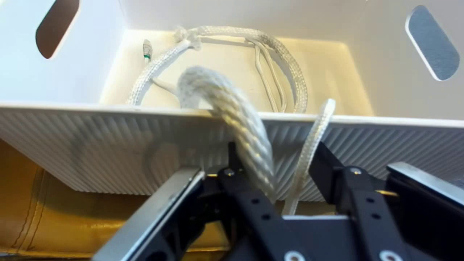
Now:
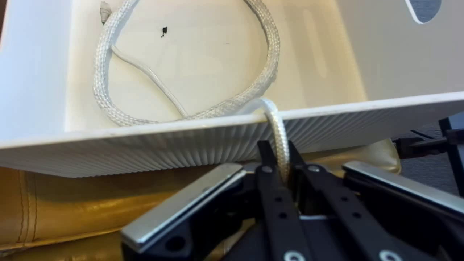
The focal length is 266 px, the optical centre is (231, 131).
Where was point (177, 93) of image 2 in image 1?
hidden
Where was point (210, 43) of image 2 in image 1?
[239, 88]
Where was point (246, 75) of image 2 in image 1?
hidden
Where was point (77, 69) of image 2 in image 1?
[115, 95]
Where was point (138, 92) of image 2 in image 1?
hidden
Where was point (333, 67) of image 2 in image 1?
hidden
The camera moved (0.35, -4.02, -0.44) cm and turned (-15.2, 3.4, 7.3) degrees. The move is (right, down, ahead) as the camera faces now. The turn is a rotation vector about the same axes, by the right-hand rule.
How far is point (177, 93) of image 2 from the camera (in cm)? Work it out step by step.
Same point in image 1: hidden, so can't triangulate
Depth by eye ≈ 32.1 cm
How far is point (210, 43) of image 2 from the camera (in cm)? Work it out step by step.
Same point in image 1: (239, 88)
Lens distortion: small
With the camera's turn undone = (239, 88) rotated by (15.2, -3.4, -7.3) degrees = (212, 11)
Parallax in y = 11 − 43 = -32 px
Pixels from centre = 11 − 131 = -120 px
Depth = (focal length × move down − pixels from centre × move ahead) ÷ parallax = (266 × (-4.02) − (-120) × (-0.44)) ÷ (-32) = (-1069.32 − 52.8) ÷ (-32) = -1122.12 ÷ (-32) = 35.1 cm
